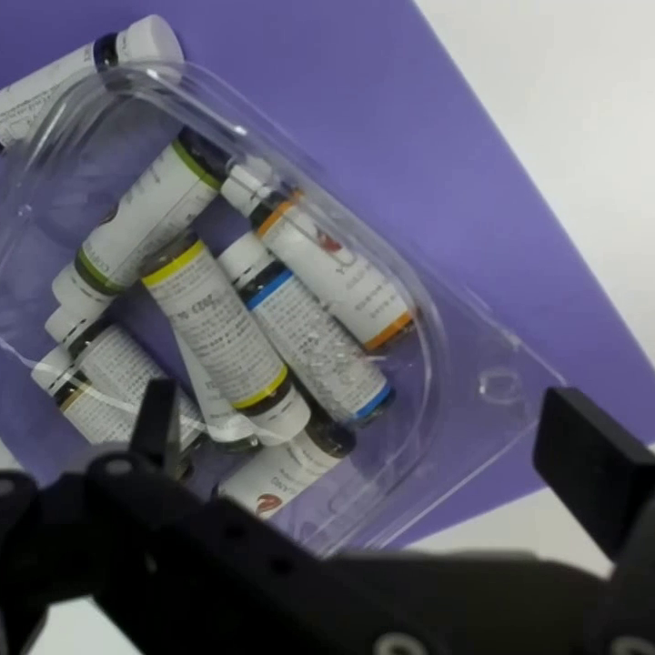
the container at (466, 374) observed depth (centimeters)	18.0
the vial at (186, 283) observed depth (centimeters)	21.6
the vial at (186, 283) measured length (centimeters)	8.1
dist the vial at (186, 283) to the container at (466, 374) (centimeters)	9.0
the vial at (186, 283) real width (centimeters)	2.3
